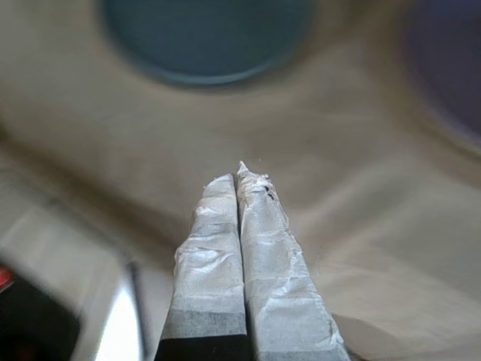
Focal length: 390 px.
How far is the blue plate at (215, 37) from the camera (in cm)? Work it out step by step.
Physical span ~ 18.2 cm
Opposite edges: (110, 37), (304, 37)
Span in pixels = 304 - 110 = 194 px
Distance from the camera = focal length * physical span / span in pixels = 390 * 18.2 / 194 = 36.6 cm
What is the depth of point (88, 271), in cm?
52.0
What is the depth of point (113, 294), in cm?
51.1
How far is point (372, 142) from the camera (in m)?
0.330
